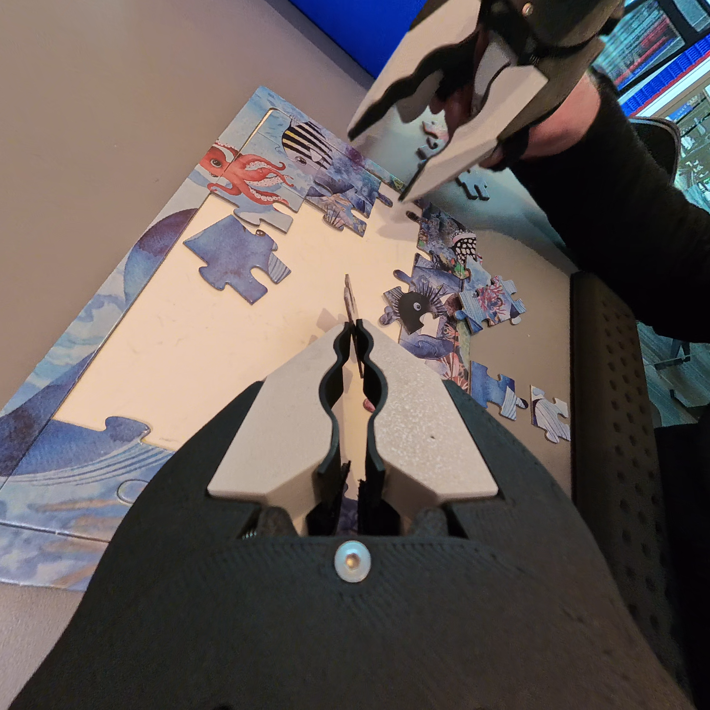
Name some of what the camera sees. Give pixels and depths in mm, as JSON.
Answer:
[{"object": "puzzle tray", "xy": [173, 345], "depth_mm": 139}]

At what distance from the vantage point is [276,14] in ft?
0.85

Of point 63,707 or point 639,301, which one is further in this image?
point 639,301

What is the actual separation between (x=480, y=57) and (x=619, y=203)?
0.19 m

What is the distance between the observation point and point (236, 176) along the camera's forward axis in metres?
0.18

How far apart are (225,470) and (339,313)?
13.2 centimetres

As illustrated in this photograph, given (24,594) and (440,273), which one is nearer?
(24,594)

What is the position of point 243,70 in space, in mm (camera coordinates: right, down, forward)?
(-82, -209, 218)

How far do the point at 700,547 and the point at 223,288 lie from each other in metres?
0.38

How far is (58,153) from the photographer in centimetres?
14.3

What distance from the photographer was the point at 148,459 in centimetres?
12.1

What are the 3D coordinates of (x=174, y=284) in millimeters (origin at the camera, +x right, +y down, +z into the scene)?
(-89, -35, 148)

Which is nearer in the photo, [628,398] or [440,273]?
[440,273]

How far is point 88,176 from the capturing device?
14.6 cm

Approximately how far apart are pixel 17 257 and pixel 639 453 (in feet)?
1.41

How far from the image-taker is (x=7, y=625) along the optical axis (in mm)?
92

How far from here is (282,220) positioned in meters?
0.19

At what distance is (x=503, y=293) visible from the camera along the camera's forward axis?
0.28 meters
